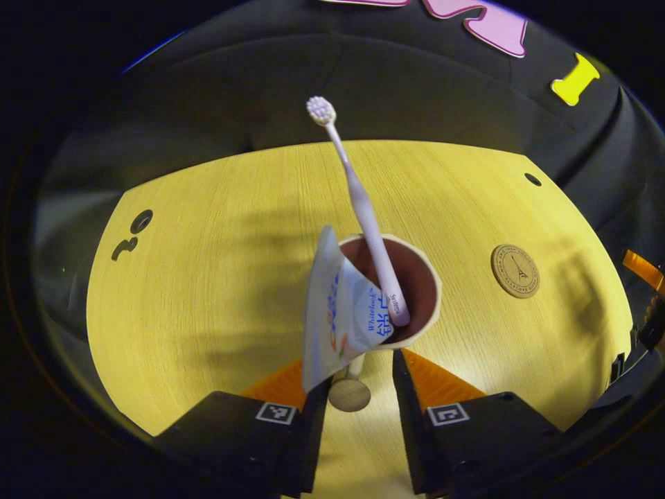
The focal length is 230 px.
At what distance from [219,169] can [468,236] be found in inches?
16.20

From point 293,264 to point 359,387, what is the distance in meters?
0.15

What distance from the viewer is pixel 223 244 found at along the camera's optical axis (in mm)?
242

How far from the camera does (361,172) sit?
12.80 inches

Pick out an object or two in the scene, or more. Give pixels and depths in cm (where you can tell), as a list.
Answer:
- toothbrush (359, 201)
- tan cup (424, 315): 11.3 cm
- wooden desktop (213, 277): 21.7 cm
- round coaster (515, 270): 22.2 cm
- toothpaste tube (339, 312)

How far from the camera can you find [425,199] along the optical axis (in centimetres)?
29.4

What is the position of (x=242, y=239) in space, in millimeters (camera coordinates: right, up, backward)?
(-106, 14, -247)

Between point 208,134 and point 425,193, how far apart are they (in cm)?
36.3

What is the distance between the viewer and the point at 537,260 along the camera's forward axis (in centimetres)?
23.2

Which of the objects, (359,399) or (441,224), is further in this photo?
(441,224)

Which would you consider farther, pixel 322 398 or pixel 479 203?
pixel 479 203

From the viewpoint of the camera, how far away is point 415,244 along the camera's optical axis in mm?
245

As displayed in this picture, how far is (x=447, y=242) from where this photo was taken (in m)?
0.25

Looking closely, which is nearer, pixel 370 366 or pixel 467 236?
pixel 370 366

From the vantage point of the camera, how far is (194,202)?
283 mm

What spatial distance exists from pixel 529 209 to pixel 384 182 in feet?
1.00

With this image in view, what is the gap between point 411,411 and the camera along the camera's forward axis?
68 mm

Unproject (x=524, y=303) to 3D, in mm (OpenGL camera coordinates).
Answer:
(239, -79, -195)
